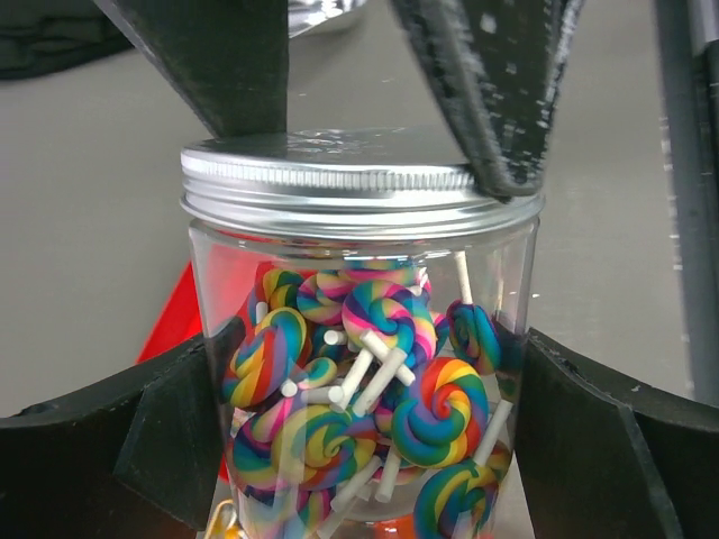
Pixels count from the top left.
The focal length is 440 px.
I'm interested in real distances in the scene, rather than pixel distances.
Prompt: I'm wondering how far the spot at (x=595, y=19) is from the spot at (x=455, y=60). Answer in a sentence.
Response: Between the spot at (x=455, y=60) and the spot at (x=595, y=19), the distance is 17.4 inches.

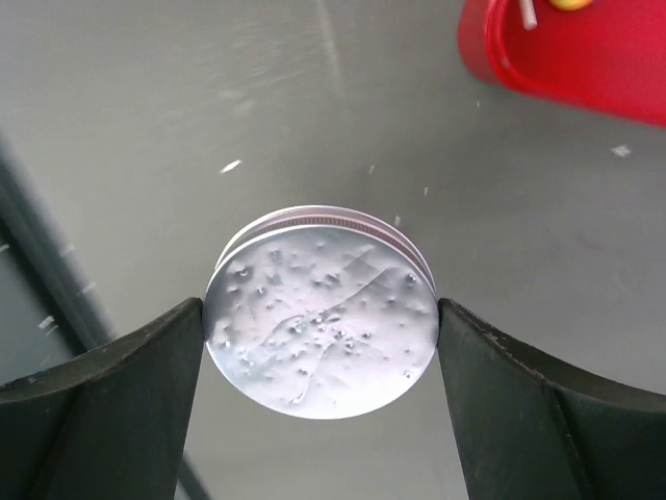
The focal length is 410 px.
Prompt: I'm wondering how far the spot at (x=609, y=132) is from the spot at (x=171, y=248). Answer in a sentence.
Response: Between the spot at (x=171, y=248) and the spot at (x=609, y=132), the distance is 9.1 inches.

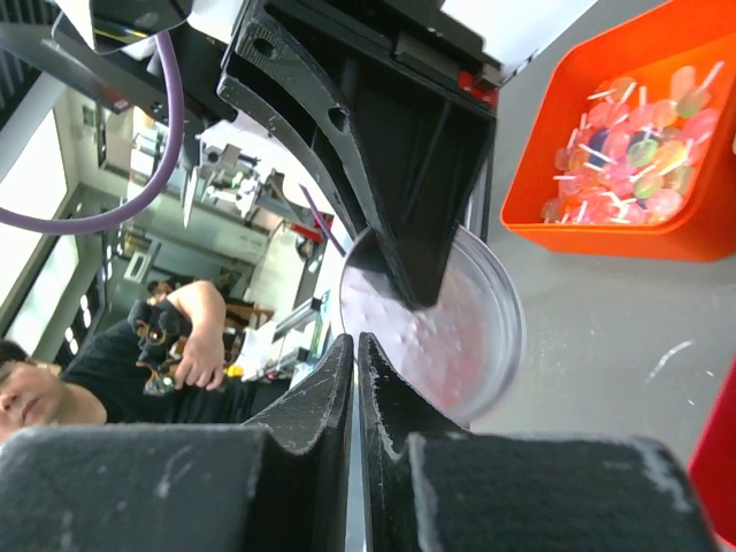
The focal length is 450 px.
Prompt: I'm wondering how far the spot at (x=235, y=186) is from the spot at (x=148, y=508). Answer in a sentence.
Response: Between the spot at (x=148, y=508) and the spot at (x=235, y=186), the distance is 147.9 inches.

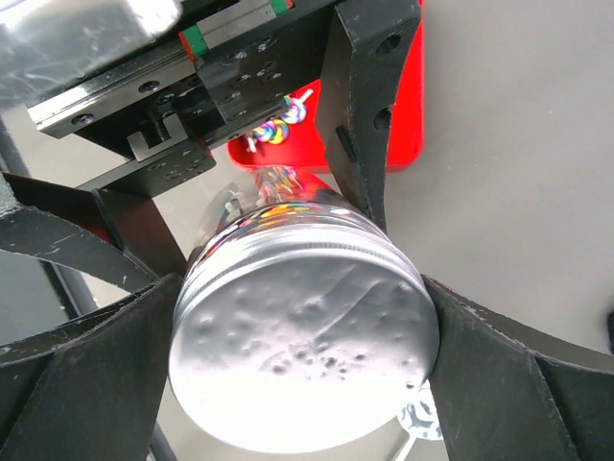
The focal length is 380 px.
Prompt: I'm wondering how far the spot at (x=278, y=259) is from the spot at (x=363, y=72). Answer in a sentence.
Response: Between the spot at (x=363, y=72) and the spot at (x=278, y=259), the distance is 2.4 inches.

